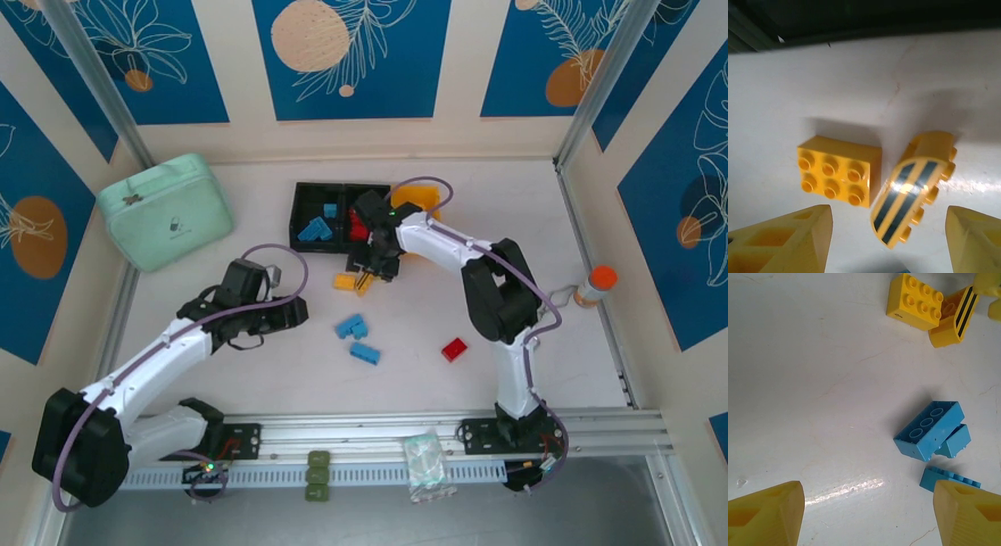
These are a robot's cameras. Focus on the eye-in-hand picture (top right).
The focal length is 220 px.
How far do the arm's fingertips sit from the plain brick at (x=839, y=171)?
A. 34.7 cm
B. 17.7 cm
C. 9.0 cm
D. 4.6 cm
D
